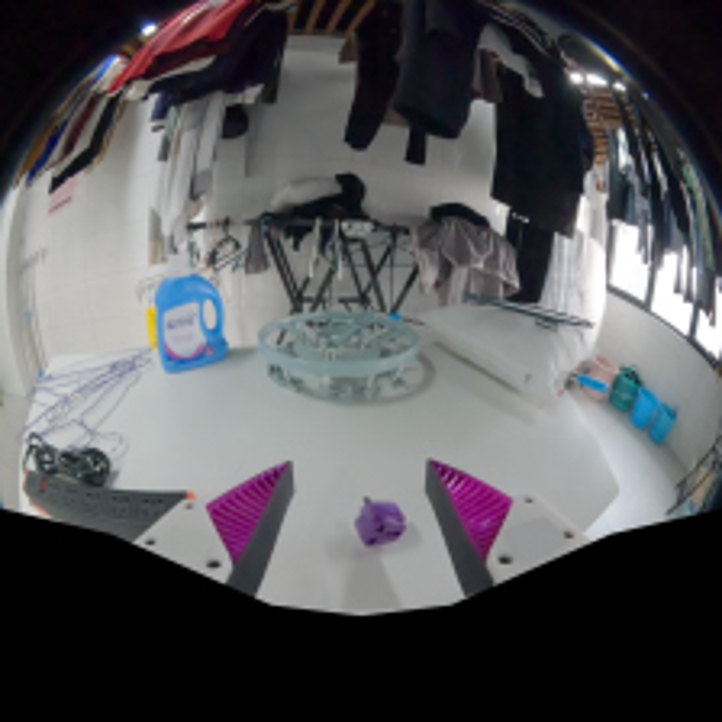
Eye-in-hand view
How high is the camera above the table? 26.0 cm
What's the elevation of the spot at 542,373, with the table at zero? 7.7 cm
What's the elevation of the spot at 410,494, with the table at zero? 0.0 cm
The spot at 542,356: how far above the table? 10.1 cm
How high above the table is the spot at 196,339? 6.1 cm
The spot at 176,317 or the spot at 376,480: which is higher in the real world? The spot at 176,317
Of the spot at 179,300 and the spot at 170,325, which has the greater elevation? The spot at 179,300
